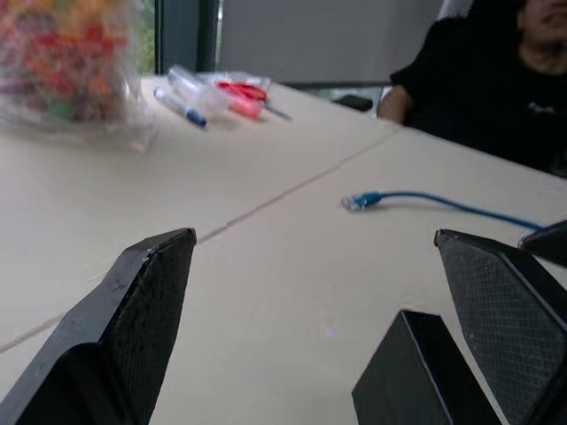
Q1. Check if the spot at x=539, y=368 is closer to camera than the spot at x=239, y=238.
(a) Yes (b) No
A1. a

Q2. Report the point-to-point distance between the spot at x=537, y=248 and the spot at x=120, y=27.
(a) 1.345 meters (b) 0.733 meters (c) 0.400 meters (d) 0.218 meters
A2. c

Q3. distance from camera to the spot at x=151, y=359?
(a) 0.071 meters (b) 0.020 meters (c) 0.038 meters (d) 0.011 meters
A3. a

